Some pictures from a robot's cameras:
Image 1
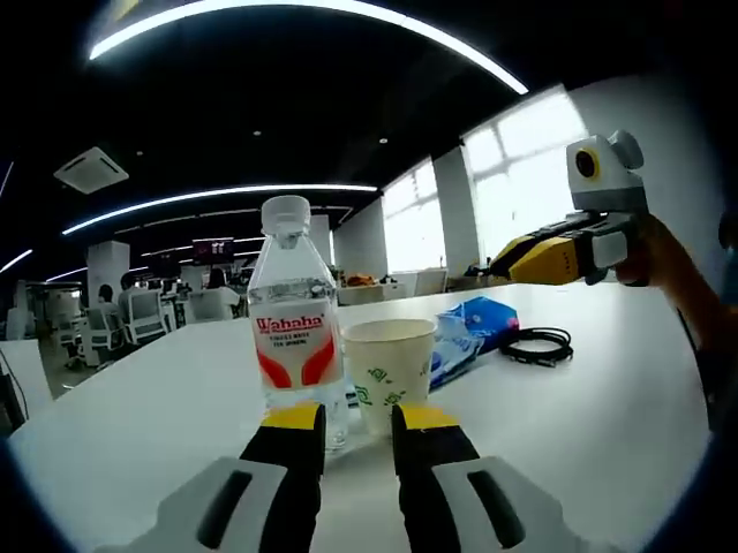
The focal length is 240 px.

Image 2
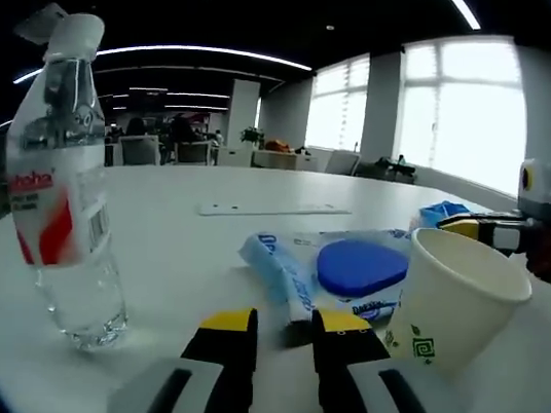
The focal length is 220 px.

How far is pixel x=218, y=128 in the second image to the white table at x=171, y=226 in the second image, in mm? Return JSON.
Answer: {"result_mm": 5919}
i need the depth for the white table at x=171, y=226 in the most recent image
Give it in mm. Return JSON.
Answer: {"result_mm": 269}
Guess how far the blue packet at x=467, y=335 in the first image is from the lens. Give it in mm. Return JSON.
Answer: {"result_mm": 324}
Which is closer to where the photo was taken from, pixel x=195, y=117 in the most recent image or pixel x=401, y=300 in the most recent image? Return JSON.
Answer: {"result": "pixel x=401, y=300 in the most recent image"}
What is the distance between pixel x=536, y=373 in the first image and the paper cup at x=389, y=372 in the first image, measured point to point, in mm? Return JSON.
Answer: {"result_mm": 202}
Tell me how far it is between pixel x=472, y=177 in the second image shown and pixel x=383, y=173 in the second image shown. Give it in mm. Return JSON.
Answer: {"result_mm": 1048}
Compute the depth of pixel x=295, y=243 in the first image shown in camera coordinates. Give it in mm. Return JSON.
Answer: {"result_mm": 138}
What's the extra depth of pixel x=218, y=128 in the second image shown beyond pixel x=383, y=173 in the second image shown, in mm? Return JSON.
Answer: {"result_mm": 3378}
